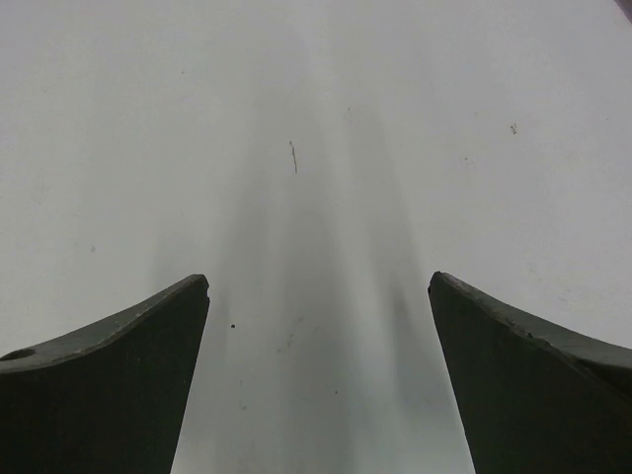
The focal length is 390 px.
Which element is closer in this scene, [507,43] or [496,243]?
[496,243]

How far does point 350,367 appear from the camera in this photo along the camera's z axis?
0.631 feet

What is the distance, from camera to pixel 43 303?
0.742 ft

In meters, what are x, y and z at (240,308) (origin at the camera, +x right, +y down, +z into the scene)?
(-0.044, 0.038, 0.212)

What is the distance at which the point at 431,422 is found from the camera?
0.178 metres

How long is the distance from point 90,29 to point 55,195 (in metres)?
0.170

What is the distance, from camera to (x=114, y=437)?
8.4 cm

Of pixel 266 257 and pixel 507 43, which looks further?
pixel 507 43

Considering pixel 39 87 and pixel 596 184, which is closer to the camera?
pixel 596 184

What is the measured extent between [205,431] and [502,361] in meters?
0.152

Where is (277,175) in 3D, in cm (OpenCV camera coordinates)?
(-2.7, -4.1, 24.6)

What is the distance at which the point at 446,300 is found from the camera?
13.2 cm

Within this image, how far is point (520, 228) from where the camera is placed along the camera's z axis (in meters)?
0.212

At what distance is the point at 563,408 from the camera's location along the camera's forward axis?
0.069 metres

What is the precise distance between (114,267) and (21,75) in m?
0.214

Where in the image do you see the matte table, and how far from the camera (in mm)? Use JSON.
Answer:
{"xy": [316, 118], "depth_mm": 261}

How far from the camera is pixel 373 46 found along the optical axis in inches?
11.18

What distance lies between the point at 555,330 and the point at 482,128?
0.606 ft
